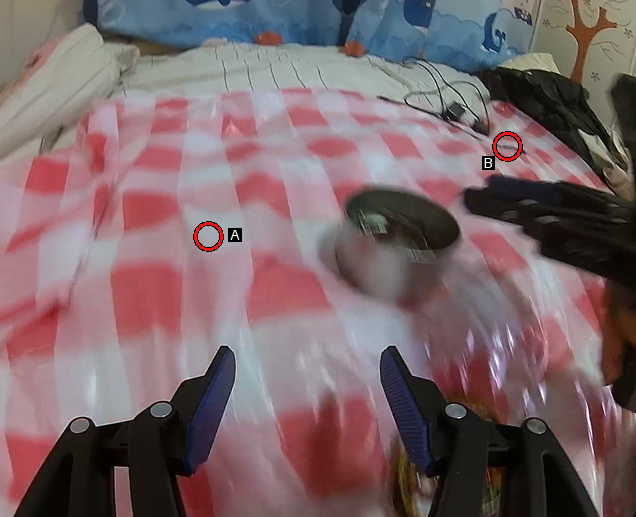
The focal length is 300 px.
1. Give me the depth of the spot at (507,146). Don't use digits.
fifty-two centimetres
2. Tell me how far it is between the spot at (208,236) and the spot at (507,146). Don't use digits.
sixty-four centimetres
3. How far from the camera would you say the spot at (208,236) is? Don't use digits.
twenty centimetres
